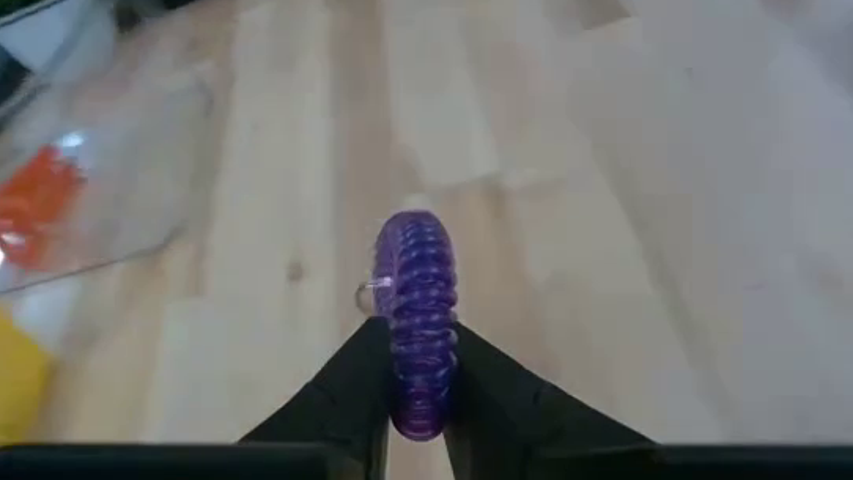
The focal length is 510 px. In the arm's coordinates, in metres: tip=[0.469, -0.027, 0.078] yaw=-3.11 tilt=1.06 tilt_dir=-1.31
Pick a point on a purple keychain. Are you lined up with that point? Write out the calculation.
Purple keychain: at (414, 321)
Where the gripper would land if it went straight down: (415, 344)
Offset right in the image ≈ 0.007 m
Offset up in the image ≈ -0.008 m, after correcting for the viewing angle (in raw pixels, the point is above the landing spot)
Image right, in the arm's axes = (cos(yaw), sin(yaw)) = (cos(-3.11), sin(-3.11)) = (-1.000, -0.032)
Image up, in the arm's axes = (-sin(yaw), cos(yaw)) = (0.032, -1.000)
Move = offset right × image right + offset up × image up = 0.007 × (-1.000, -0.032) + (-0.008) × (0.032, -1.000) = (-0.007, 0.008) m
New position = tip + move = (0.469, -0.027) + (-0.007, 0.008) = (0.462, -0.019) m
Length of the move = √((-0.007)² + 0.008²) = 0.011 m
Lined up (within 0.02 m)? 0.011 < 0.02, so yes
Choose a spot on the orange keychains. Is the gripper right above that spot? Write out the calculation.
Orange keychains: at (32, 217)
Where the gripper would land if it went straight down: (415, 344)
Offset right in the image ≈ -0.261 m
Offset up in the image ≈ 0.166 m
Image right, in the arm's axes = (cos(yaw), sin(yaw)) = (cos(-3.11), sin(-3.11)) = (-1.000, -0.032)
Image up, in the arm's axes = (-sin(yaw), cos(yaw)) = (0.032, -1.000)
Move = offset right × image right + offset up × image up = -0.261 × (-1.000, -0.032) + 0.166 × (0.032, -1.000) = (0.266, -0.158) m
New position = tip + move = (0.469, -0.027) + (0.266, -0.158) = (0.735, -0.185) m
Length of the move = √(0.266² + (-0.158)²) = 0.309 m
Lined up (within 0.02 m)? 0.309 ≥ 0.02, so no
